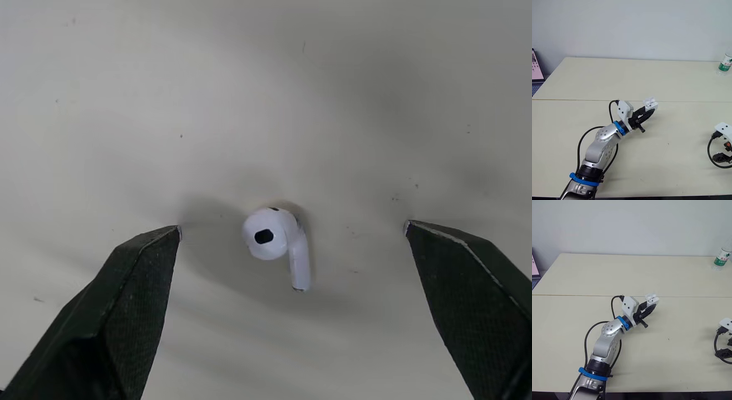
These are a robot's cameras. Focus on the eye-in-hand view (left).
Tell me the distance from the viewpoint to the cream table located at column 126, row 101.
93 millimetres.

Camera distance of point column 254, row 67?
87 millimetres.

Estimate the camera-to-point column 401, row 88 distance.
85 millimetres.

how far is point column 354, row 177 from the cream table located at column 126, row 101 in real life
70 millimetres.

